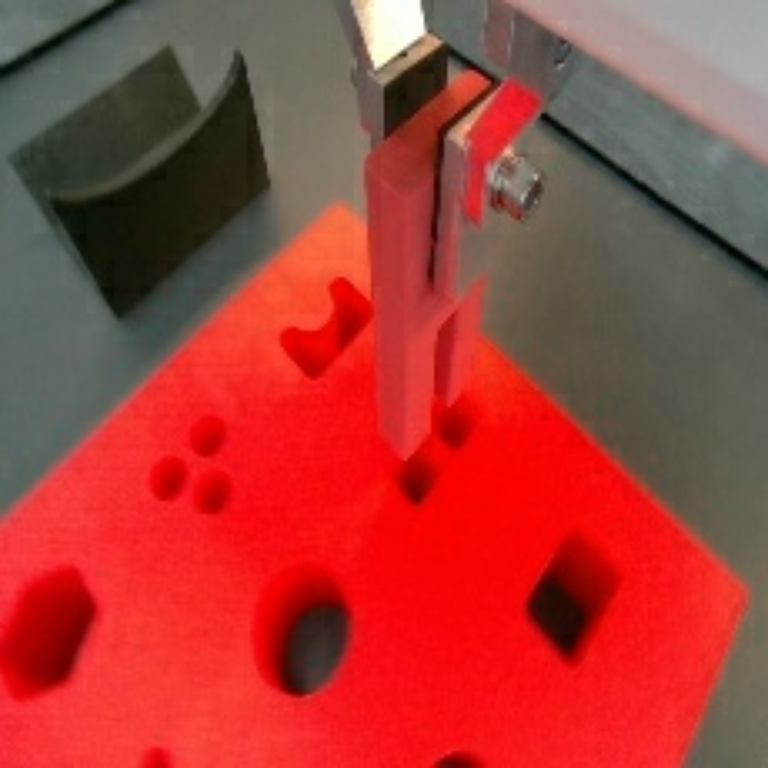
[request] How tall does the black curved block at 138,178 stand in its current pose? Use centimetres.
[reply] 6.9
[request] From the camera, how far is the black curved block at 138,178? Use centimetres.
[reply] 28.5
